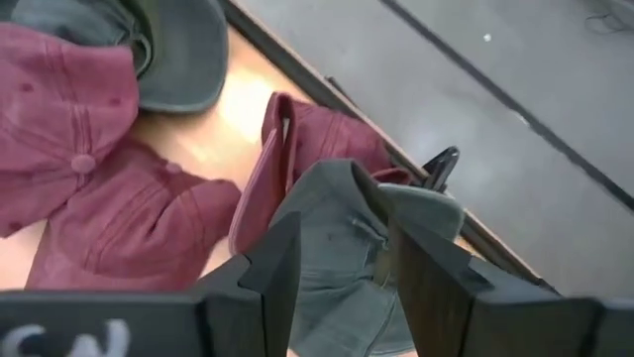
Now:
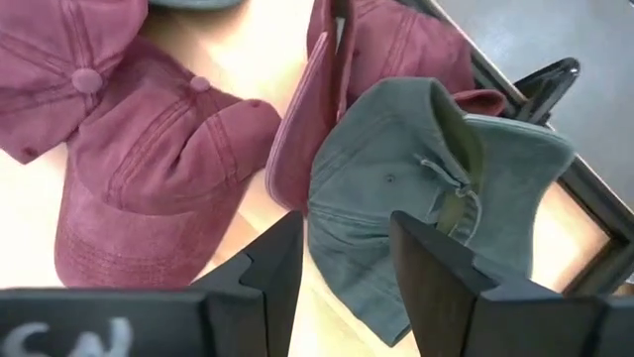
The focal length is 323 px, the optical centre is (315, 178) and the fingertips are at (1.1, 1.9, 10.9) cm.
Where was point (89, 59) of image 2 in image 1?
[88, 147]
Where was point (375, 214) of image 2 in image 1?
[320, 268]
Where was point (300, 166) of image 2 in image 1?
[257, 230]
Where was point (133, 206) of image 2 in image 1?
[110, 268]
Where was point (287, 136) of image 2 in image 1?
[247, 205]
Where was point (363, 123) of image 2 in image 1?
[306, 194]
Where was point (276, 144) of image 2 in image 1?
[238, 212]
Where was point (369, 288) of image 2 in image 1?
[321, 337]
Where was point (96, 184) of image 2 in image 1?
[75, 252]
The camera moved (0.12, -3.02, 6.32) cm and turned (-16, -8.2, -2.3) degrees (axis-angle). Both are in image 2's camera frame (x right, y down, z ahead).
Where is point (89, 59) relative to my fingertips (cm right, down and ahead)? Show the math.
Same point in image 1: (88, 147)
Lens distortion: small
Corrected for the turn = (88, 147) rotated by (16, 8.2, 2.3) degrees = (142, 49)
Disparity in x = 142 - 89 = 53 px
Pixels from centre = 142 - 315 = -173 px
Depth = (focal length * move right - pixels from centre * move ahead) / disparity = (323 * 0.12 - (-173) * 6.32) / 53 = (38.76 - (-1093.36)) / 53 = 1132.12 / 53 = 21.4 cm
Right of the camera: about -15.2 cm
Down from the camera: about -8.0 cm
Offset = (right, down, depth) - fingertips = (-15.2, -8.0, 21.4) - (1.1, 1.9, 10.9) = (-16.3, -9.9, 10.5) cm
Between the fingers? no
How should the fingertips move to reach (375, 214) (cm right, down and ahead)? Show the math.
Same point in image 1: (320, 268)
Lens distortion: small
Corrected for the turn = (320, 268) rotated by (16, 8.2, 2.3) degrees = (364, 177)
Disparity in y = 177 - 214 = -37 px
Pixels from centre = 177 - 178 = -1 px
Depth = (focal length * move down - pixels from centre * move ahead) / disparity = (323 * (-3.02) - (-1) * 6.32) / (-37) = (-975.46 - (-6.32)) / (-37) = -969.14 / (-37) = 26.2 cm
Right of the camera = (x - centre x) * depth / focal length = (375 - 315) * 26.2 / 323 = 4.9 cm
Down from the camera = (y - centre y) * depth / focal length = (214 - 178) * 26.2 / 323 = 2.9 cm
Offset = (right, down, depth) - fingertips = (4.9, 2.9, 26.2) - (1.1, 1.9, 10.9) = (3.8, 1.0, 15.3) cm
Between the fingers? no
